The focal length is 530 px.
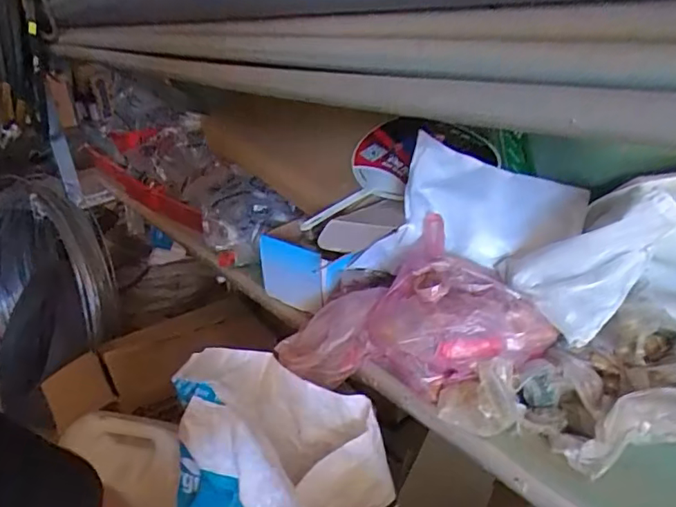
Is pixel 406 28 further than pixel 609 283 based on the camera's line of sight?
No

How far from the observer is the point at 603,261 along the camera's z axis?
60.1 cm

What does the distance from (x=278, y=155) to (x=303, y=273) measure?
0.749 feet

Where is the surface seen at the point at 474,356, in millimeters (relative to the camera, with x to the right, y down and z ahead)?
(145, 109, 566)

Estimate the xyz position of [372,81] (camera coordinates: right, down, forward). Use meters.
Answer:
(0.027, -0.136, 0.421)

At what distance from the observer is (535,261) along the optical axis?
62.0cm

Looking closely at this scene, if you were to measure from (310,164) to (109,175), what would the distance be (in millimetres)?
762

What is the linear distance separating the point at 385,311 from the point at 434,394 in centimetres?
10.5

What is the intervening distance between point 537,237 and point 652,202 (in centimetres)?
16.6

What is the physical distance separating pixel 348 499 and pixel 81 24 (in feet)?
3.228

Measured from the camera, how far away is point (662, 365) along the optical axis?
1.858ft

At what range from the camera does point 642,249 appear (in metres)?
0.593

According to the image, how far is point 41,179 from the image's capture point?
4.888 ft

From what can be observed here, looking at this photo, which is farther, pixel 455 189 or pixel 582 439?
pixel 455 189

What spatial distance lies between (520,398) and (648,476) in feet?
0.573

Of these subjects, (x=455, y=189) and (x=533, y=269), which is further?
(x=455, y=189)

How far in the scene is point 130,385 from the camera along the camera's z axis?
1.272 m

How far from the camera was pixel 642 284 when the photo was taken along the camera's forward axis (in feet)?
1.982

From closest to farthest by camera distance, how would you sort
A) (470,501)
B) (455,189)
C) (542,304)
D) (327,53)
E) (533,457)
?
(327,53) < (533,457) < (542,304) < (455,189) < (470,501)

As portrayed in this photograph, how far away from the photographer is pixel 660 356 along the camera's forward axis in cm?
58.1

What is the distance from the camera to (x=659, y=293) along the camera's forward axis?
2.006 ft

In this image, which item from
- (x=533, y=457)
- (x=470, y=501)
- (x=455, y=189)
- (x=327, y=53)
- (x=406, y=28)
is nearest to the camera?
(x=406, y=28)

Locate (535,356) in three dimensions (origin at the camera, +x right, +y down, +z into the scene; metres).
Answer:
(0.221, 0.116, 0.598)
